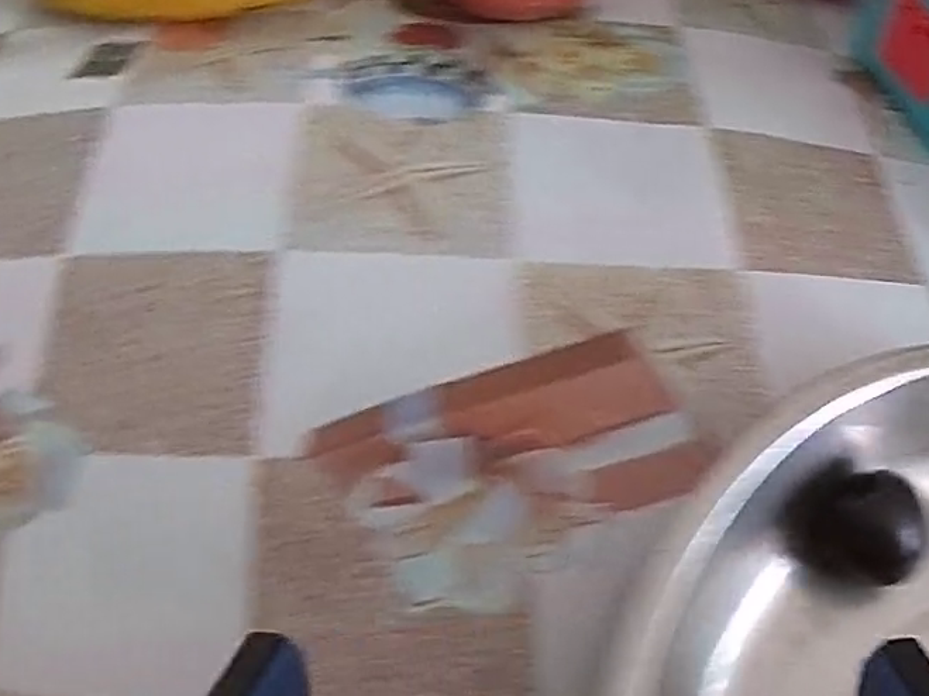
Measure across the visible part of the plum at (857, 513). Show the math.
Actual span: about 3.0 cm
Endpoints: (838, 586), (870, 469)
Span in the image = sqrt((870 - 838)^2 + (586 - 469)^2) = 121 px
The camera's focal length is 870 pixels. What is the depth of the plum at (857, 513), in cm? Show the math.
Depth = focal length * actual span / span in the image = 870 * 3.0 / 121 = 21.6 cm
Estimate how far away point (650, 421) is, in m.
0.223
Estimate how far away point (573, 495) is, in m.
0.210
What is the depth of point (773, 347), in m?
0.241
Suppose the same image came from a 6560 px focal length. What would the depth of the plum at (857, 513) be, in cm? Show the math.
Depth = focal length * actual span / span in the image = 6560 * 3.0 / 121 = 162.6 cm
